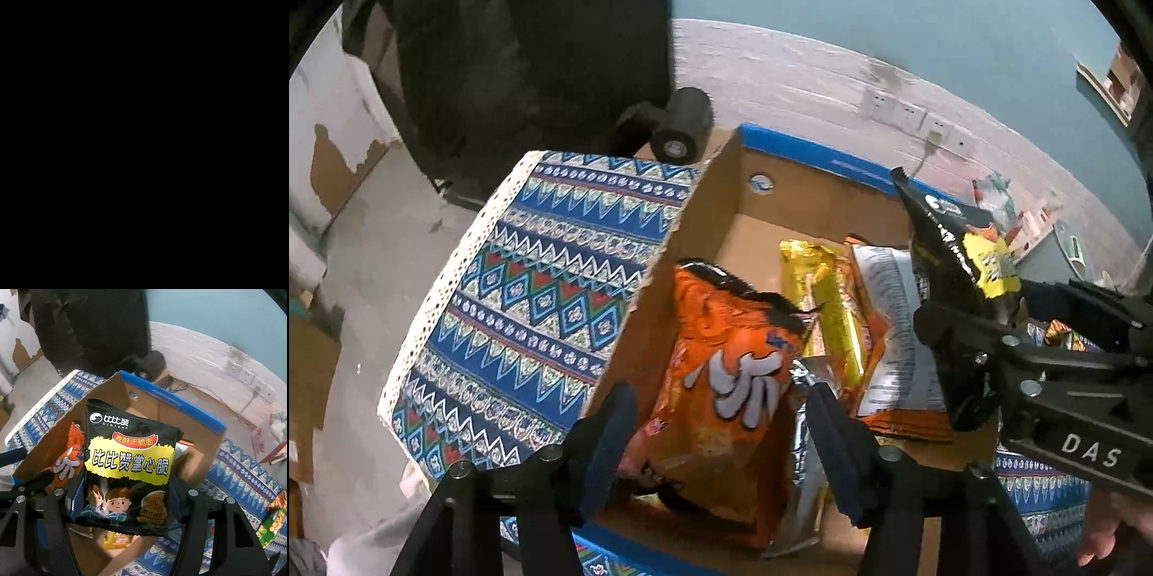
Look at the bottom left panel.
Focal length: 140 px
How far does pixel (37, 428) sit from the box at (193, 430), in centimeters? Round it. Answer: 44 centimeters
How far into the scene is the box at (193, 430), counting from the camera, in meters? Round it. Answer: 0.24 meters
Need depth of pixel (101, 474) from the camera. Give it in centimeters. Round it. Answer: 9 centimeters
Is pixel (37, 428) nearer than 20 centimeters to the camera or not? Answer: no
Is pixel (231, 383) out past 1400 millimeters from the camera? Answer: no
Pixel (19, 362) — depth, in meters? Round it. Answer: 1.28 meters
